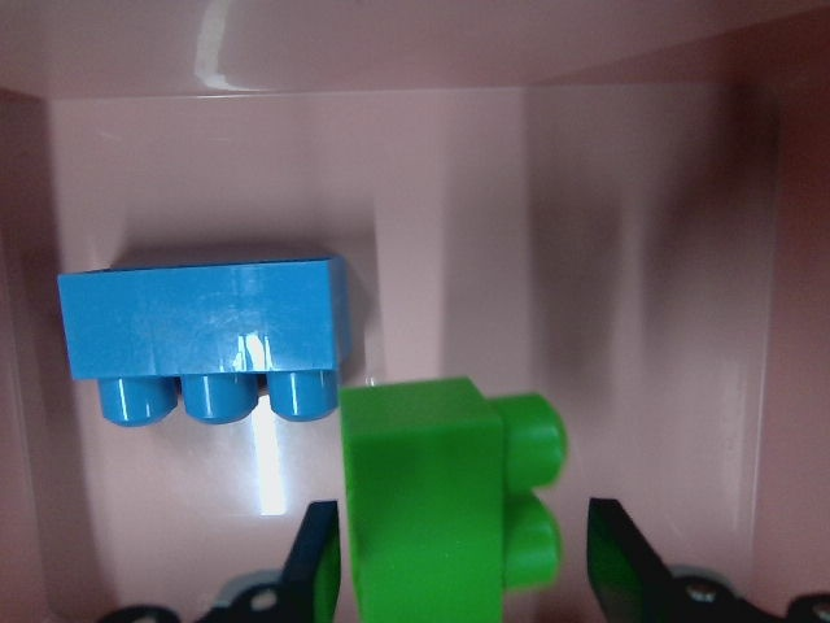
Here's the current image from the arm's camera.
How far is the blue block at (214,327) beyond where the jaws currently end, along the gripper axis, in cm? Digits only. 5.1
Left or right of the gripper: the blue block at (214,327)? left
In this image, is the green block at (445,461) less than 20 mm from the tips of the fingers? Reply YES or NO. NO
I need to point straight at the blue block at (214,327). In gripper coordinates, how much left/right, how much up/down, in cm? 8.1 to the left and 4.7 up
